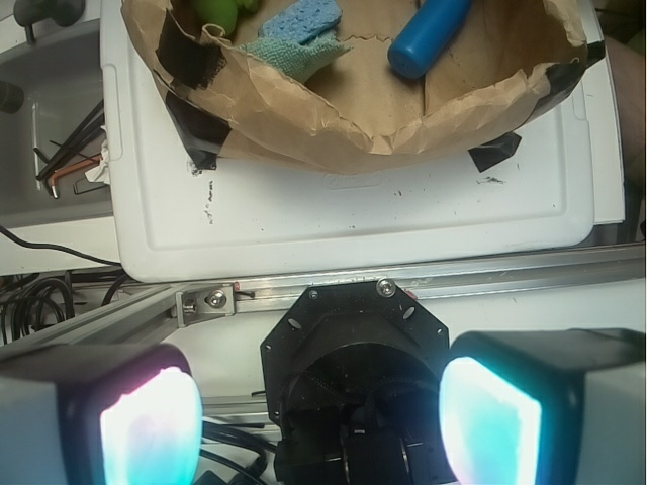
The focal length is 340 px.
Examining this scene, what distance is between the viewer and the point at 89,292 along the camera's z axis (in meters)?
0.32

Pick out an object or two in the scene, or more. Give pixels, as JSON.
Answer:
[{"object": "white board", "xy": [353, 216]}, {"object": "metal rail", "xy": [426, 281]}]

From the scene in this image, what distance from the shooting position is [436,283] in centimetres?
28.7

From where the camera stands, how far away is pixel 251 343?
30.7 cm
